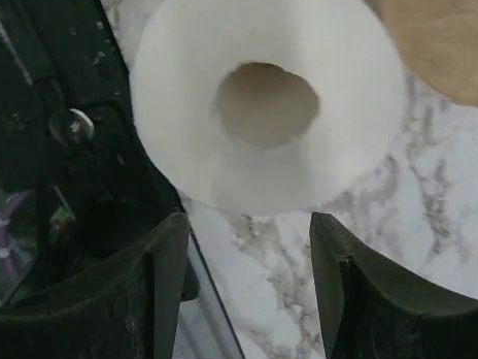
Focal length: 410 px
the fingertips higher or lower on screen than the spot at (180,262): higher
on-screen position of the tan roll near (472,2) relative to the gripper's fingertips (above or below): above
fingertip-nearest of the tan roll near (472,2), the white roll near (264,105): the white roll
